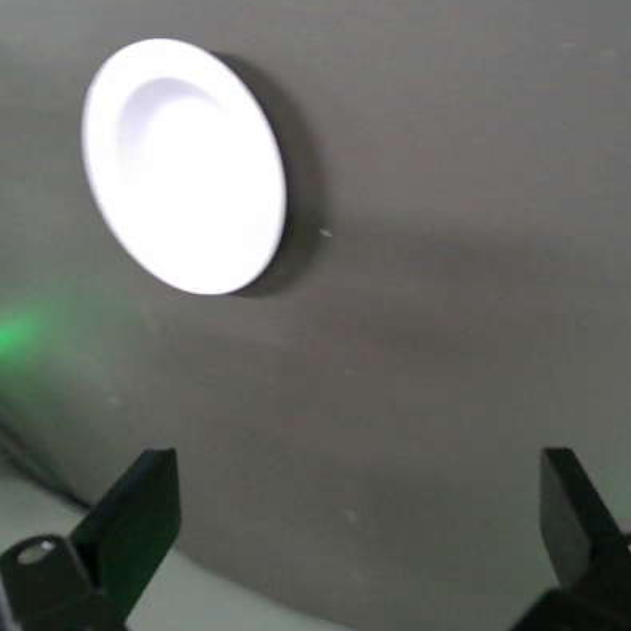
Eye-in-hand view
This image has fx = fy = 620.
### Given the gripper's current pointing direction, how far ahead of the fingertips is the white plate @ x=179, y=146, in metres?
The forward offset of the white plate @ x=179, y=146 from the gripper's fingertips along the gripper's pointing direction is 0.40 m.

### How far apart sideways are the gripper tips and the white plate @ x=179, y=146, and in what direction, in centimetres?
Centering the tool tip on the white plate @ x=179, y=146 calls for a sideways translation of 17 cm left.

